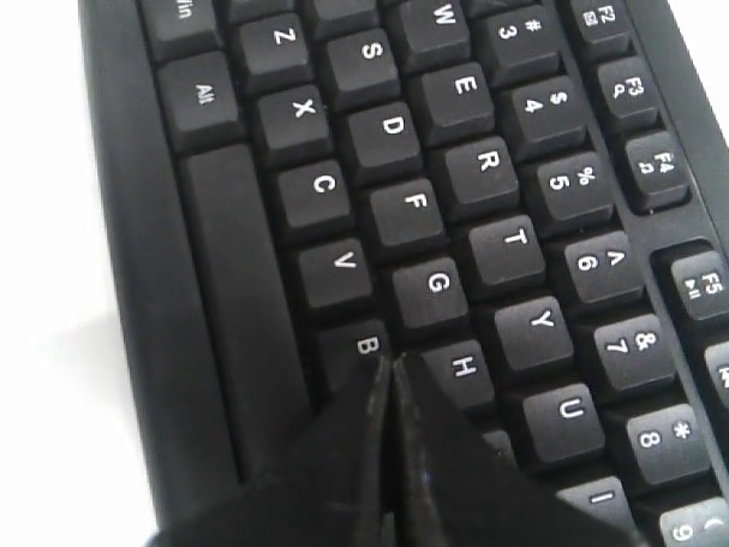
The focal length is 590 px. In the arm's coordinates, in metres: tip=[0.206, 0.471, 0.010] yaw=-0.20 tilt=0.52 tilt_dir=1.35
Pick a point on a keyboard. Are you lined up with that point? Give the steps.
Keyboard: pixel (489, 189)
Where the gripper would land: (391, 429)
Offset right in the picture ≈ 0.021 m
Offset up in the picture ≈ 0.051 m
Picture right, in the arm's axes = (cos(yaw), sin(yaw)) = (cos(-0.20), sin(-0.20)) = (0.980, -0.199)
Picture up, in the arm's axes = (-sin(yaw), cos(yaw)) = (0.199, 0.980)
Move = offset right × picture right + offset up × picture up = 0.021 × (0.980, -0.199) + 0.051 × (0.199, 0.980) = (0.031, 0.046) m
New position = tip + move = (0.206, 0.471) + (0.031, 0.046) = (0.237, 0.517) m
Distance to move = √(0.031² + 0.046²) = 0.055 m
Lined up (within 0.02 m)? 0.055 ≥ 0.02, so no
